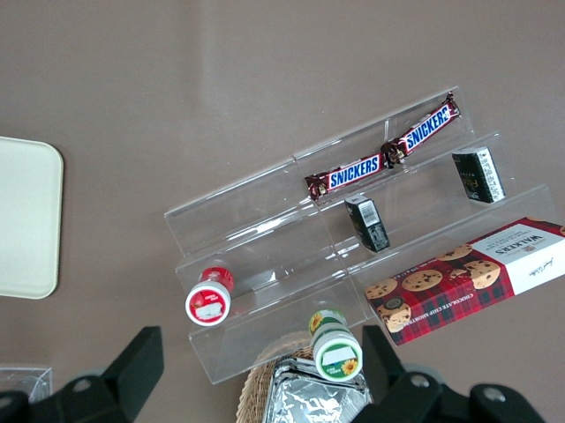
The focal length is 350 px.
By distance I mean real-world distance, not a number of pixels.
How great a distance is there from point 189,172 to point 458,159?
40.6 cm

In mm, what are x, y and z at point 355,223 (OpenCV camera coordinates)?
(96, 21, 499)

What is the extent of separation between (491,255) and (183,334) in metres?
0.481

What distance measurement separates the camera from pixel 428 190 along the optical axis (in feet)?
1.958

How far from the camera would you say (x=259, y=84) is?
557 mm

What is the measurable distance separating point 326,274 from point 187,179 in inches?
10.72

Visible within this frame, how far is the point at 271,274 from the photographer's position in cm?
59.6

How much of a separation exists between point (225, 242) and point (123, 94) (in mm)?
282

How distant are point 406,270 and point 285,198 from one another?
22.4 cm

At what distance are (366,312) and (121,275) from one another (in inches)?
15.79

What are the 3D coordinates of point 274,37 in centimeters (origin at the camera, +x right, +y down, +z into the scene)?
(-2.0, -26.8, 54.9)

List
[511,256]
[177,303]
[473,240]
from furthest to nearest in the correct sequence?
[177,303]
[473,240]
[511,256]

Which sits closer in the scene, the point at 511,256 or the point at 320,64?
the point at 511,256

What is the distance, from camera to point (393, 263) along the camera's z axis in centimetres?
47.1

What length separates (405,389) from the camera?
9.7 centimetres

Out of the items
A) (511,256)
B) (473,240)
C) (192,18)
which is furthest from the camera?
(192,18)

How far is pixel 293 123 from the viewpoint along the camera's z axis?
568mm

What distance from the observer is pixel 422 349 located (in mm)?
626

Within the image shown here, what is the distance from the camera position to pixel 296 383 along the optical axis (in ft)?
1.729

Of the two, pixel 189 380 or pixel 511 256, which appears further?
pixel 189 380

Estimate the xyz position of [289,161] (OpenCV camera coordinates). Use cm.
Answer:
(0.2, -7.7, 57.1)

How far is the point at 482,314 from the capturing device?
62.5 cm
